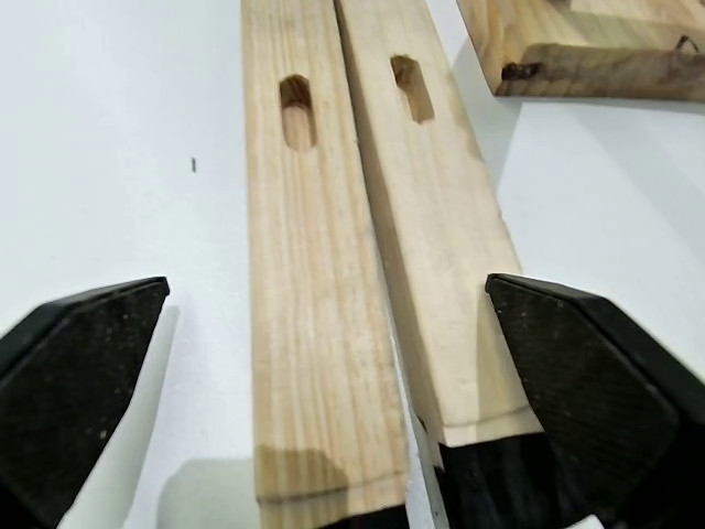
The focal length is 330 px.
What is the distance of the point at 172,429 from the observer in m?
0.10

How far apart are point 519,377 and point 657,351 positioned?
0.04 meters

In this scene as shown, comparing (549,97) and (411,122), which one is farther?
(549,97)

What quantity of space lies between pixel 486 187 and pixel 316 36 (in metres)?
0.09

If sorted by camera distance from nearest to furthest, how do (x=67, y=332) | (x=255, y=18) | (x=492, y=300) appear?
(x=67, y=332), (x=492, y=300), (x=255, y=18)

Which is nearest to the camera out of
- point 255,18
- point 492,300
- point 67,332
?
point 67,332

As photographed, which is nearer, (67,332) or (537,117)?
(67,332)

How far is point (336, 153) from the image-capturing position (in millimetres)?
112

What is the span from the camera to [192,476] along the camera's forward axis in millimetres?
92

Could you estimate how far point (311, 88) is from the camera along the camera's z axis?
0.400ft

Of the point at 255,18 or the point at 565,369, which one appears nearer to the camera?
the point at 565,369

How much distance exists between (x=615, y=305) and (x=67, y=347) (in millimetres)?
104

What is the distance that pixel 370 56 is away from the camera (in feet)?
0.44

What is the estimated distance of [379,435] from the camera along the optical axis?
0.08 meters

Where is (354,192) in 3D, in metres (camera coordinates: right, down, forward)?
(0.002, -0.027, 0.106)

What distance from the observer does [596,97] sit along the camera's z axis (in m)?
0.17

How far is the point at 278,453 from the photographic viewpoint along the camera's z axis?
76mm

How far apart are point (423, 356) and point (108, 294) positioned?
0.08 metres

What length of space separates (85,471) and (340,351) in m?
0.06

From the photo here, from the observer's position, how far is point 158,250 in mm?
113

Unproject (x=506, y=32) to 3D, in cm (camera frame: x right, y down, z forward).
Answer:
(7.4, -11.4, 15.5)

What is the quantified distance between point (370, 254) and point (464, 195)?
4.0 centimetres

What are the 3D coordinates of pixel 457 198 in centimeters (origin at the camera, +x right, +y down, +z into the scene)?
(3.6, -2.6, 11.0)
